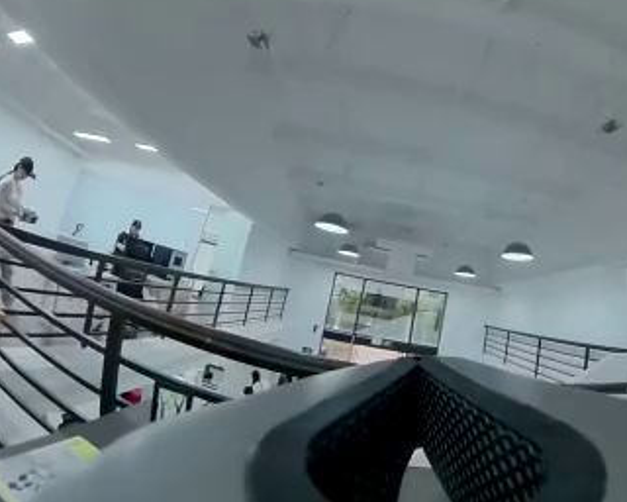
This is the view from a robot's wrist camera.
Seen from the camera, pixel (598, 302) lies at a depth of 330 cm.
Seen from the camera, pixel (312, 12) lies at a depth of 234 cm.
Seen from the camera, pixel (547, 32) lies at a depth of 150 cm.
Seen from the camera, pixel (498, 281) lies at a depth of 654 cm.
